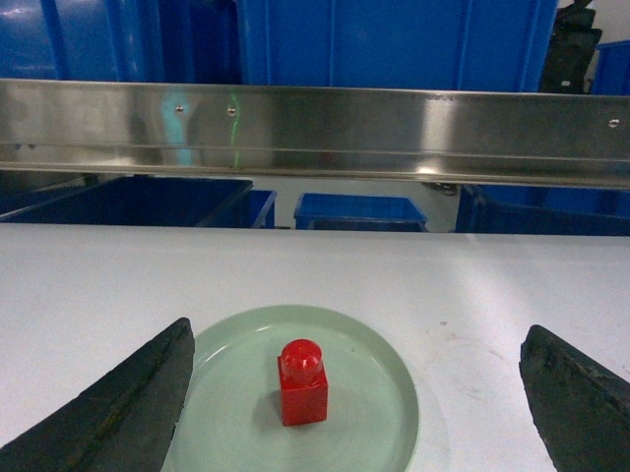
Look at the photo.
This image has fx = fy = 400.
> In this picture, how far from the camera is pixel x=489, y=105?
0.412 metres
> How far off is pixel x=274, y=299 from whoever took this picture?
0.388 metres
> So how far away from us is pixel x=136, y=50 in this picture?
0.404 metres
